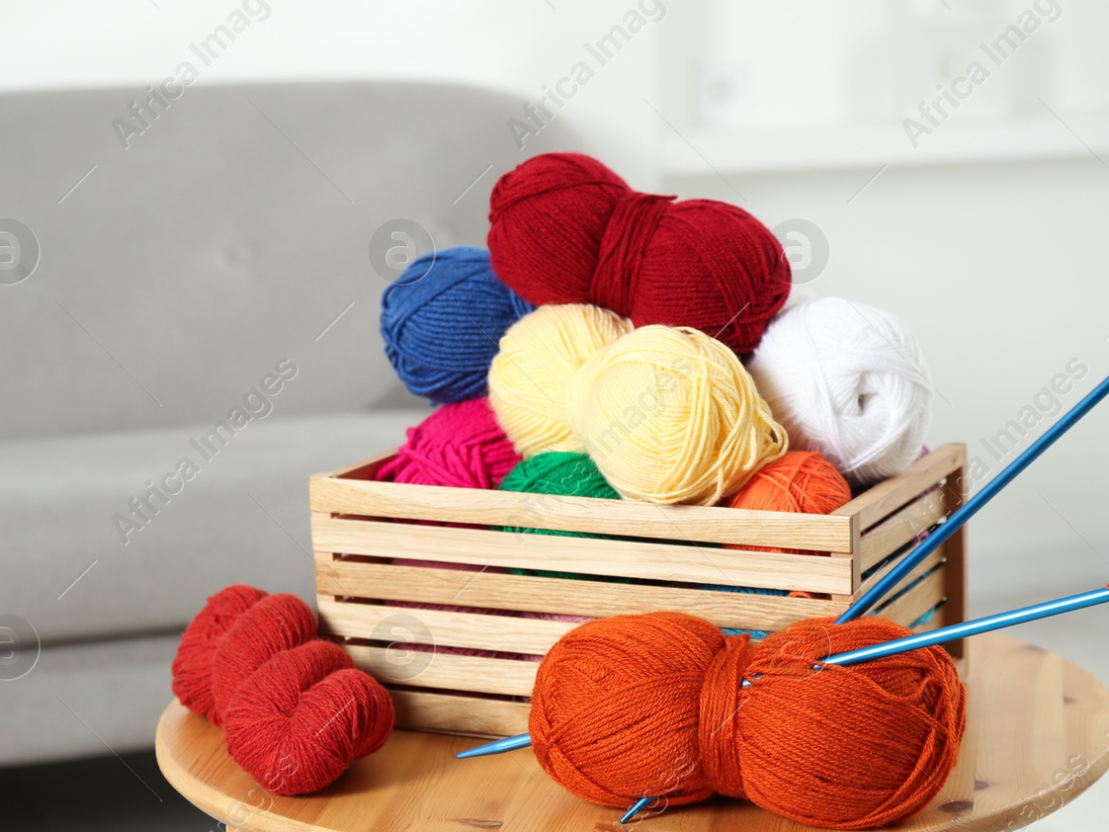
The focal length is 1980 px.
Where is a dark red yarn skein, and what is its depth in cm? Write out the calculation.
Position in the image: (634, 252)
Opposite edges: (491, 208), (786, 296)
Apparent size = sqrt((786 - 491)^2 + (296 - 208)^2) = 308 px
Physical size ≈ 16.1 cm
Distance = focal length * physical size / apparent size = 1980 * 16.1 / 308 = 103.5 cm
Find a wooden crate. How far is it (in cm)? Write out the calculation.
Position in the image: (608, 571)
Opposite edges: (319, 600), (960, 542)
Apparent size = sqrt((960 - 319)^2 + (600 - 542)^2) = 644 px
Physical size ≈ 32.5 cm
Distance = focal length * physical size / apparent size = 1980 * 32.5 / 644 = 99.9 cm
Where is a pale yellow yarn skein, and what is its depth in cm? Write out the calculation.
Position in the image: (673, 418)
Opposite edges: (525, 320), (778, 456)
Apparent size = sqrt((778 - 525)^2 + (456 - 320)^2) = 287 px
Physical size ≈ 14.0 cm
Distance = focal length * physical size / apparent size = 1980 * 14.0 / 287 = 96.6 cm
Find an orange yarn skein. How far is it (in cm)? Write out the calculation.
Position in the image: (757, 729)
Opposite edges: (533, 705), (960, 732)
Apparent size = sqrt((960 - 533)^2 + (732 - 705)^2) = 428 px
Physical size ≈ 19.1 cm
Distance = focal length * physical size / apparent size = 1980 * 19.1 / 428 = 88.4 cm
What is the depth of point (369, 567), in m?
1.017
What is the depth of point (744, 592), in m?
0.964
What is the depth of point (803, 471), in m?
0.989
